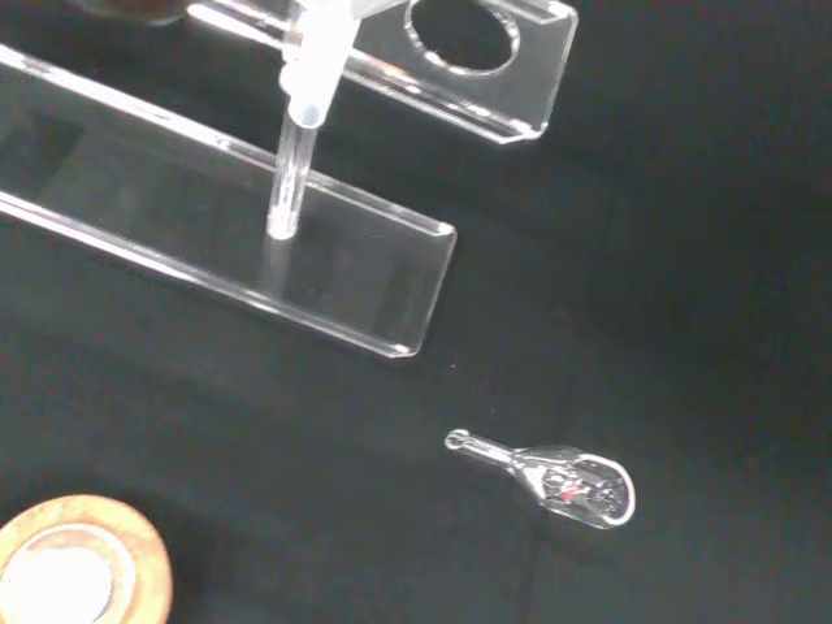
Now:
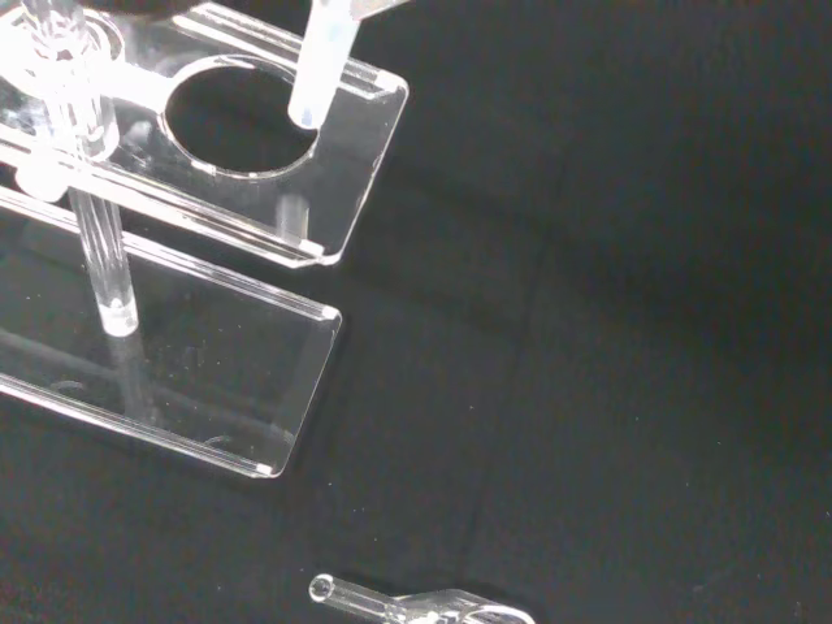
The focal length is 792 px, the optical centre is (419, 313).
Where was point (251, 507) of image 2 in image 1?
[392, 378]
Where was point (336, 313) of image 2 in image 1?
[450, 230]
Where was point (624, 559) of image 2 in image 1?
[691, 434]
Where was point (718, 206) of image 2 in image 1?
[758, 157]
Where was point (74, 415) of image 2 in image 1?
[248, 299]
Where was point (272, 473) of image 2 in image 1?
[408, 353]
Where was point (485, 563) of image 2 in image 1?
[580, 431]
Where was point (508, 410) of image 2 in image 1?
[592, 314]
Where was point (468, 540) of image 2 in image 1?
[566, 412]
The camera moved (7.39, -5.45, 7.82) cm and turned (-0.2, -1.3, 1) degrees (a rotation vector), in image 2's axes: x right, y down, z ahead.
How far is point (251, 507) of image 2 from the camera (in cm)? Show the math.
Same point in image 1: (392, 378)
Lens distortion: small
Without the rotation = (392, 378) rotated by (0.2, 1.3, -1) degrees = (411, 375)
Disparity in x = 411 - 251 = 160 px
Pixels from centre = 411 - 419 = -8 px
Depth = (focal length * move right - pixels from centre * move ahead) / disparity = (792 * 7.39 - (-8) * 7.82) / 160 = (5852.88 - (-62.56)) / 160 = 5915.44 / 160 = 37.0 cm
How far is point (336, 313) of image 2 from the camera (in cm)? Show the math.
Same point in image 1: (450, 230)
Lens distortion: small
Without the rotation = (450, 230) rotated by (0.2, 1.3, -1) degrees = (467, 226)
Disparity in x = 467 - 336 = 131 px
Pixels from centre = 467 - 419 = 48 px
Depth = (focal length * move right - pixels from centre * move ahead) / disparity = (792 * 7.39 - 48 * 7.82) / 131 = (5852.88 - 375.36) / 131 = 5477.52 / 131 = 41.8 cm
